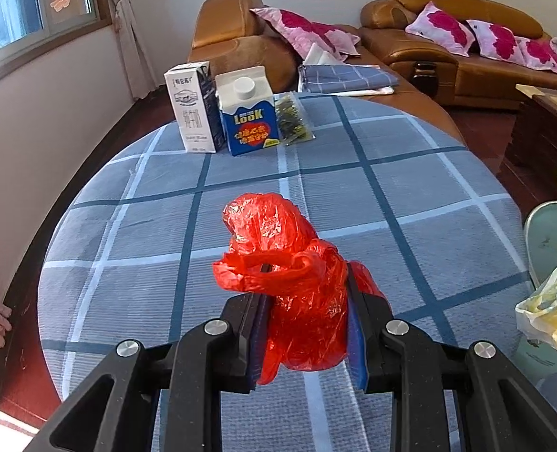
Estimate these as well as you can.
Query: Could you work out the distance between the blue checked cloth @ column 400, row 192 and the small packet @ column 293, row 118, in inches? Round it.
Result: 8 inches
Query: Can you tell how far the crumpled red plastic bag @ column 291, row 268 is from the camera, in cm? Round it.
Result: 10 centimeters
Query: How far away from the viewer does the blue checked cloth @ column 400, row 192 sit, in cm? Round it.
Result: 31 centimeters
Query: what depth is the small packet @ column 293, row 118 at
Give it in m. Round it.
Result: 0.42 meters
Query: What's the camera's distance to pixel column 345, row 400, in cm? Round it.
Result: 17 centimeters
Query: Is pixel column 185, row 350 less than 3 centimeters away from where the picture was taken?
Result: No
